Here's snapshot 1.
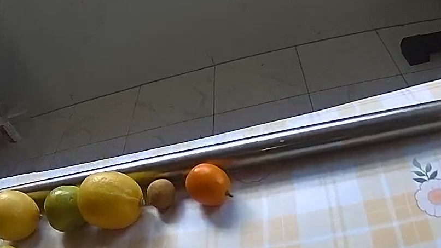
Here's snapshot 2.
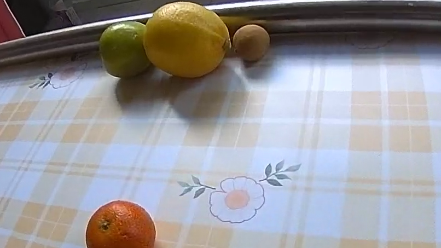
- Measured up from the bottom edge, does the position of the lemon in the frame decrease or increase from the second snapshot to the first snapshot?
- decrease
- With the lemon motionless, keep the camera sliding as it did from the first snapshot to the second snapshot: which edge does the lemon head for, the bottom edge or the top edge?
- the top edge
